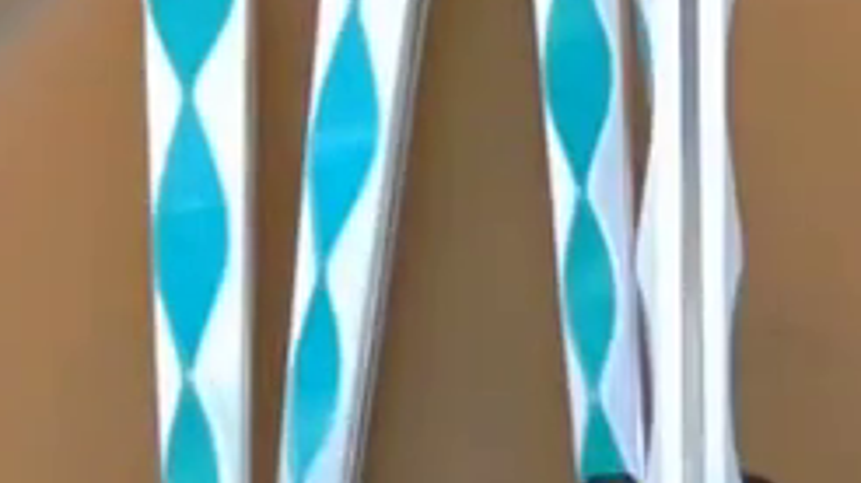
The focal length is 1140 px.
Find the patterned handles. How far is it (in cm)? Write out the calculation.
Position in the image: (194, 250)
Edges: (152, 280), (250, 279)
Size in the image = √((250 - 152)² + (280 - 279)²) = 98 px
Physical size ≈ 1.2 cm
Depth = focal length · physical size / size in the image = 1140 · 1.2 / 98 = 14.0 cm
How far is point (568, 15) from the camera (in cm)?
14.3
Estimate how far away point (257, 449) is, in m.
0.13
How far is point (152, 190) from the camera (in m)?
0.14
